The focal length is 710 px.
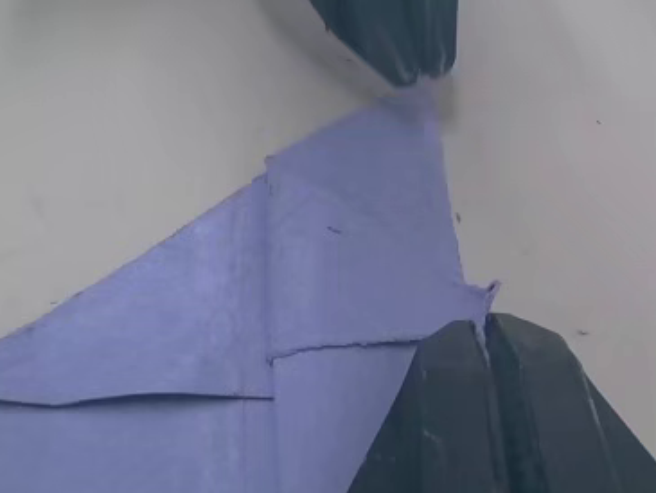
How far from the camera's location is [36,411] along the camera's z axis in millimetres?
97

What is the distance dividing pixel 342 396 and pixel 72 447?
3.5cm

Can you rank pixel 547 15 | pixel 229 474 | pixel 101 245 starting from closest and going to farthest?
1. pixel 229 474
2. pixel 101 245
3. pixel 547 15

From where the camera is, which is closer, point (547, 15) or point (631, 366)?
point (631, 366)

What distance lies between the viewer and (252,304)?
107 mm

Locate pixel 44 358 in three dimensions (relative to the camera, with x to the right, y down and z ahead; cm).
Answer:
(-3.8, 1.5, 10.1)

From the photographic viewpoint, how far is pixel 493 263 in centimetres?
12.2

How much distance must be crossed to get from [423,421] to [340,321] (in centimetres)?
3.8

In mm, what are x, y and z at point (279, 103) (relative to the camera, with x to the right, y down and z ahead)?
(-9, -28, 142)

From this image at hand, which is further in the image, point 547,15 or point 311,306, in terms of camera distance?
point 547,15

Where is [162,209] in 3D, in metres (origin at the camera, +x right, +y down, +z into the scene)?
(-0.028, -0.006, 0.126)

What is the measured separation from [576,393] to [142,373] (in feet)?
0.19

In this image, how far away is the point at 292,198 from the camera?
0.12m

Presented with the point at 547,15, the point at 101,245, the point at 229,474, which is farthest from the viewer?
the point at 547,15

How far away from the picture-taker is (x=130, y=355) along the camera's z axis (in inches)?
3.99

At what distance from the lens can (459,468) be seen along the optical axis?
2.47 inches

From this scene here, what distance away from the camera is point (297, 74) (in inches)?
5.79

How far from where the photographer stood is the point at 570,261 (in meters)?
0.12

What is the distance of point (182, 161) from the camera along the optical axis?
0.437 ft

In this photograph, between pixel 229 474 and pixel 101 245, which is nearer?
pixel 229 474

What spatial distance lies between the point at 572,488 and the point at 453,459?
0.43 inches

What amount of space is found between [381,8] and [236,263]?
5.3 centimetres
